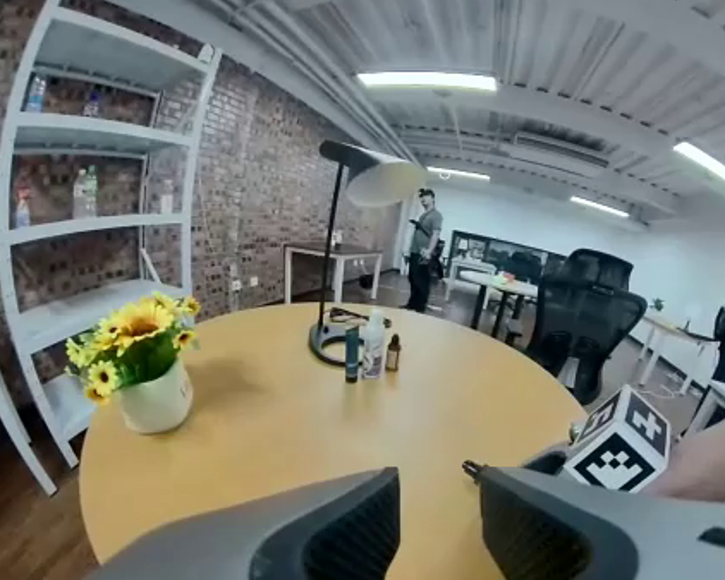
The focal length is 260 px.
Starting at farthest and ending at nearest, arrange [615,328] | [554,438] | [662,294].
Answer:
1. [662,294]
2. [615,328]
3. [554,438]

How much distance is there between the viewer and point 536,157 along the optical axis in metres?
3.218

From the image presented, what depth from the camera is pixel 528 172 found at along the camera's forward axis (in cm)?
441.6

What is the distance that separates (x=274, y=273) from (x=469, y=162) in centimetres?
436.2

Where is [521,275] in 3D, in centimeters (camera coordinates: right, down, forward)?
(293.9, -36.7, 429.6)

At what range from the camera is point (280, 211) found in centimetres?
303.8

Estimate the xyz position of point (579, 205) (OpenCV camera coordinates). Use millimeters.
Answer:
(4219, -1962, 4046)

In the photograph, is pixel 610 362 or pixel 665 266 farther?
pixel 665 266

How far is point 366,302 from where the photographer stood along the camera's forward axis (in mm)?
3791

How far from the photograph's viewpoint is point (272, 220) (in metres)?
2.945

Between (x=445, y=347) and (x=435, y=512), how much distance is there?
50.7cm

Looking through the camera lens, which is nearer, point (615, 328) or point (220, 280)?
point (615, 328)

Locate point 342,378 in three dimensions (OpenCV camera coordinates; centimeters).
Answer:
(-4.5, 17.5, 51.0)

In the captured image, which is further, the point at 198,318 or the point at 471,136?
the point at 471,136

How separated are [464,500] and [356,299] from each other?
3643 mm

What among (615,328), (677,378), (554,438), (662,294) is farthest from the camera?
(662,294)

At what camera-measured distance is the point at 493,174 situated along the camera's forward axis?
186.39 inches

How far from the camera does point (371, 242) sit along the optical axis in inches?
212.44

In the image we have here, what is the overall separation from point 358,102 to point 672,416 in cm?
504.1

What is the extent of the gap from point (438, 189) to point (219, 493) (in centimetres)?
582.7

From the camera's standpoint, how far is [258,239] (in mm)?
2825

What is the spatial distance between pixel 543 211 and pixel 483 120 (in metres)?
2.325

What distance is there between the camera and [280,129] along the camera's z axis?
2.702 metres
